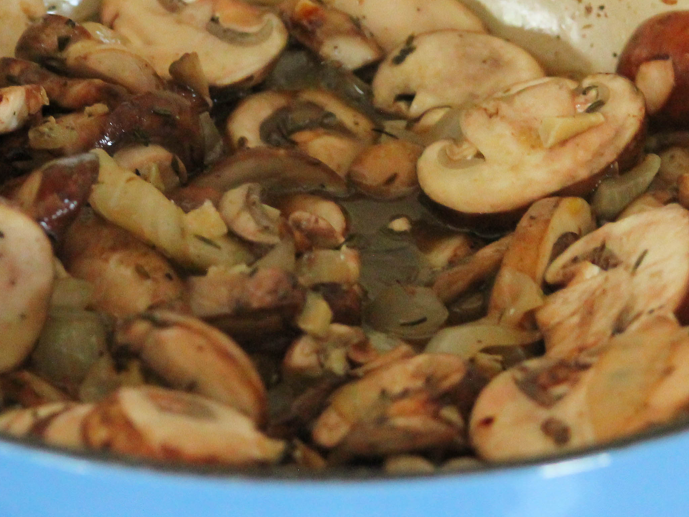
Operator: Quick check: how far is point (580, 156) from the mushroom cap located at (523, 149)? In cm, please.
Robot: Just about 1.2 centimetres.
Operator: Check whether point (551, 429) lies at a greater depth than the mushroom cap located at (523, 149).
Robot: No.
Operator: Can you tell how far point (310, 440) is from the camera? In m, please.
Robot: It's roughly 0.441 metres from the lens.
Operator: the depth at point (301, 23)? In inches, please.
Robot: Point (301, 23) sits about 22.3 inches away.
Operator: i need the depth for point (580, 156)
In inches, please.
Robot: Roughly 20.3 inches from the viewpoint.
